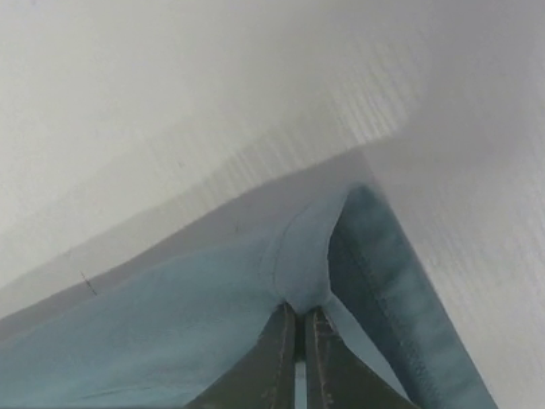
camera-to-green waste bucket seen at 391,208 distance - no green waste bucket in view
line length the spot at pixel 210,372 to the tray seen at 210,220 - not visible
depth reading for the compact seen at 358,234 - no compact in this image
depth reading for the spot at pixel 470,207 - 17.1 cm
